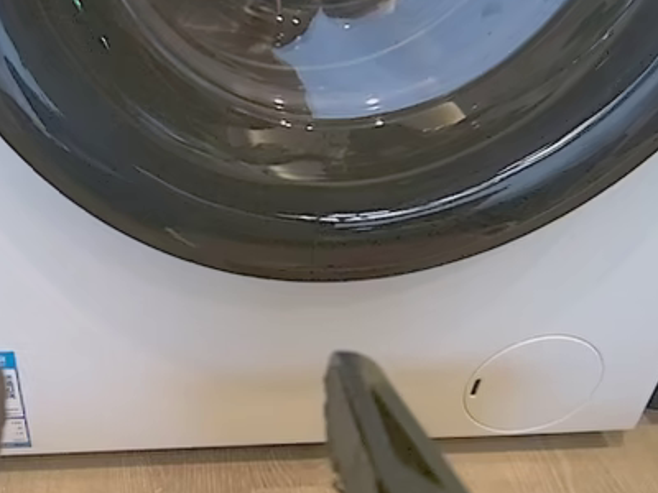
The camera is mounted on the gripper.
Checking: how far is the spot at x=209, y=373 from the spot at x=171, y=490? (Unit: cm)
12.2 centimeters
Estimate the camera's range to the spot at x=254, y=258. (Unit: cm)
52.1 centimeters
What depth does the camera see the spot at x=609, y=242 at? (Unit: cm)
61.8 centimeters
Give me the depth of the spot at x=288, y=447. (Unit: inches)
28.5 inches
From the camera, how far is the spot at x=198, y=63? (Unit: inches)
19.2 inches
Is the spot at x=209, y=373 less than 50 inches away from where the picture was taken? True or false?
true
